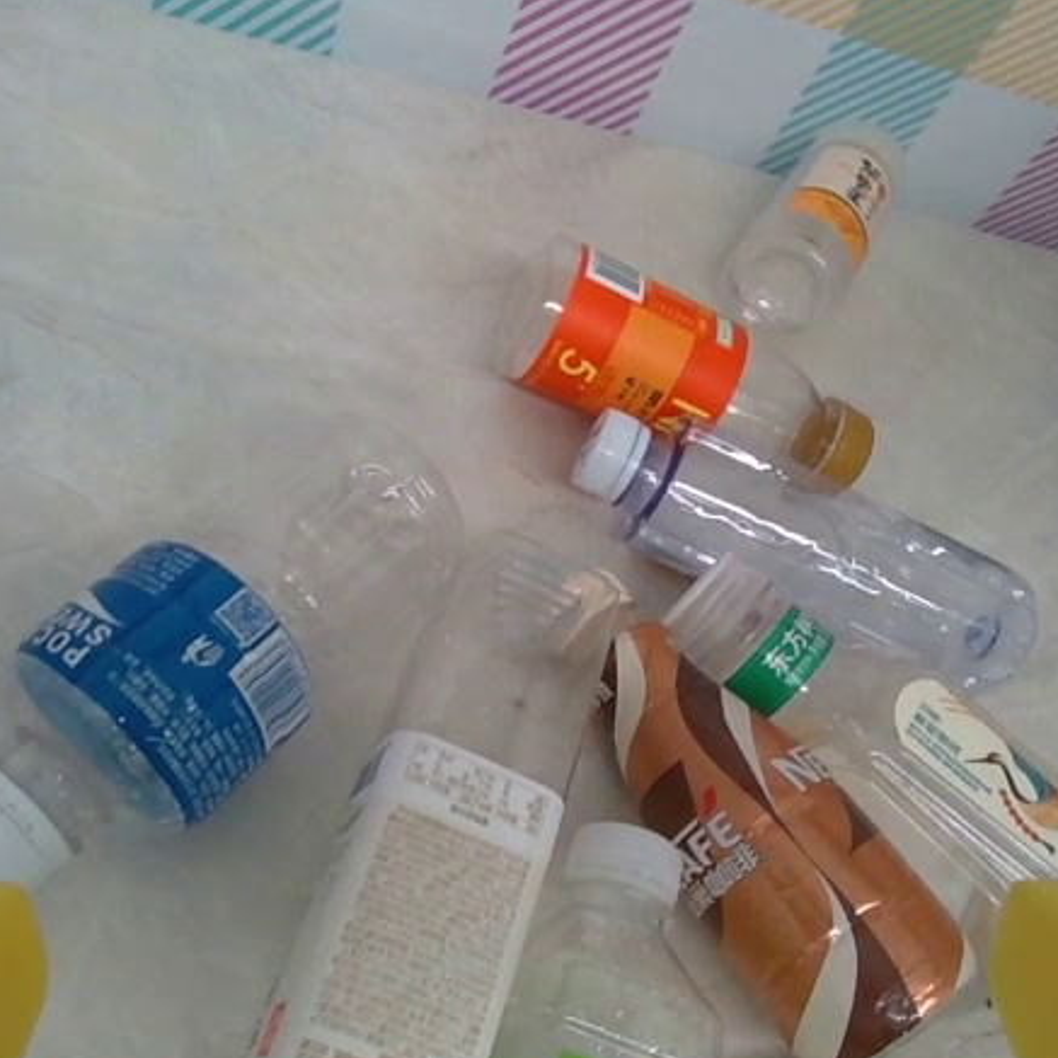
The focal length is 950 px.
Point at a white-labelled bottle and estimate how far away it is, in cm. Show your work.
Pixel: (427, 884)
Endpoints: (341, 829), (538, 895)
Apparent size = √((538 - 341)² + (895 - 829)²) = 208 px
Real size ≈ 4.8 cm
Depth = focal length × real size / apparent size = 950 × 4.8 / 208 = 21.9 cm
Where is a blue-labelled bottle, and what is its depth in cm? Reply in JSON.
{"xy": [163, 679], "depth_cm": 21.8}
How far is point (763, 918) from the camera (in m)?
0.256
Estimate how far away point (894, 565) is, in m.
0.352
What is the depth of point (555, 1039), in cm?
21.5
